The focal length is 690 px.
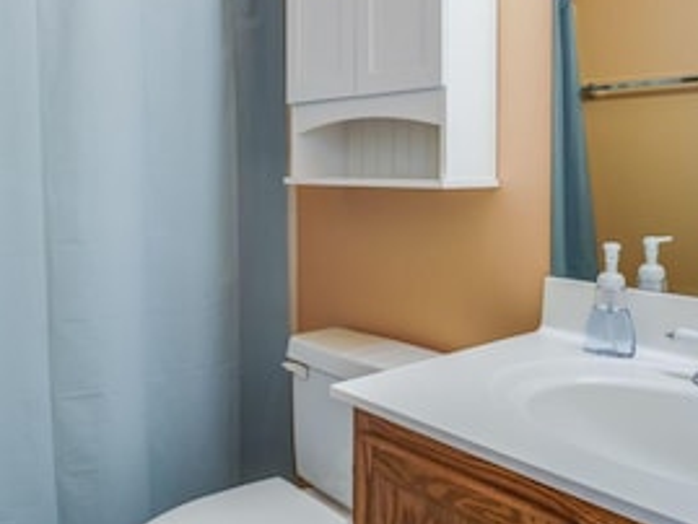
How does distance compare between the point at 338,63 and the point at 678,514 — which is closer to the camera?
the point at 678,514

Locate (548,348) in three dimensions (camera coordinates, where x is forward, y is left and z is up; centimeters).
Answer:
(126, -35, -15)

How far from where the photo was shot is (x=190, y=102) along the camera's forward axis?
164 cm

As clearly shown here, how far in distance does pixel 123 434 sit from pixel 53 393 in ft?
0.63

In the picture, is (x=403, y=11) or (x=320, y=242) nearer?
(x=403, y=11)

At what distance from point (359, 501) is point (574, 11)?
955 mm

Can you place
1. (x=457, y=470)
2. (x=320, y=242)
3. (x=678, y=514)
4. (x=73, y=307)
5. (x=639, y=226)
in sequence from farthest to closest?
(x=320, y=242) > (x=73, y=307) > (x=639, y=226) > (x=457, y=470) > (x=678, y=514)

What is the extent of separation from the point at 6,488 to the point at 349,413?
0.72 meters

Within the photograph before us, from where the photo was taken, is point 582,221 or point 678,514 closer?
point 678,514

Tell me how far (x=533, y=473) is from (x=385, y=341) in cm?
80

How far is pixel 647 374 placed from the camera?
113cm

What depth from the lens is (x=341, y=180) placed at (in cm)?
150

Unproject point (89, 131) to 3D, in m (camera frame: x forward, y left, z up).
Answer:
(1.47, 0.57, 0.29)

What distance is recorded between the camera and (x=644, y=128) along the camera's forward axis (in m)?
1.24

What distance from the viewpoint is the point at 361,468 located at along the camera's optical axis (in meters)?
1.06

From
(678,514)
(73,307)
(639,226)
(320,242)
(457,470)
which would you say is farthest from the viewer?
(320,242)

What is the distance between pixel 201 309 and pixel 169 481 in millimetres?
418

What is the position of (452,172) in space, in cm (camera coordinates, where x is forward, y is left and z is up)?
(128, -19, 17)

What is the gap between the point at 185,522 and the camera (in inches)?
55.3

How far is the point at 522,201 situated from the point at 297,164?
0.53 meters

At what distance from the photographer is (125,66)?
1507 mm

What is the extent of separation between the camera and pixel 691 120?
119 centimetres

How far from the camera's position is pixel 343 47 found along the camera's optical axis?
1407 millimetres
